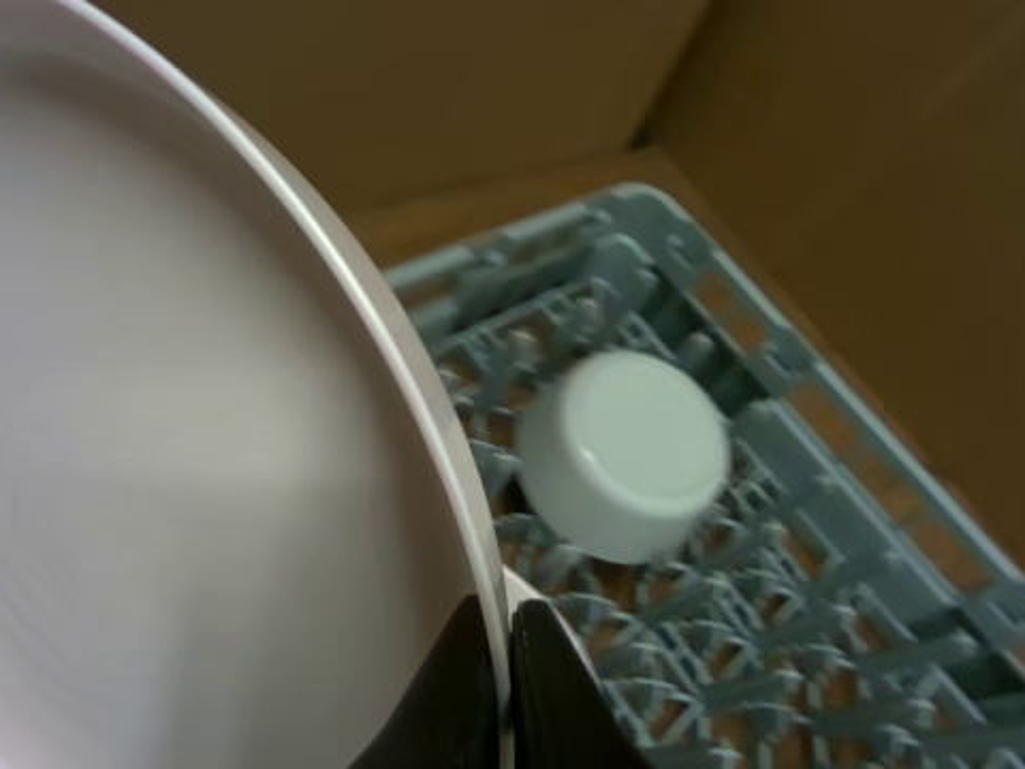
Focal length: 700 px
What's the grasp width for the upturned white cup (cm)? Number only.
11.4

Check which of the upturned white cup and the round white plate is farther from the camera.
upturned white cup

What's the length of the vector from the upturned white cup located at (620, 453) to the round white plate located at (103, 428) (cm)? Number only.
25.9

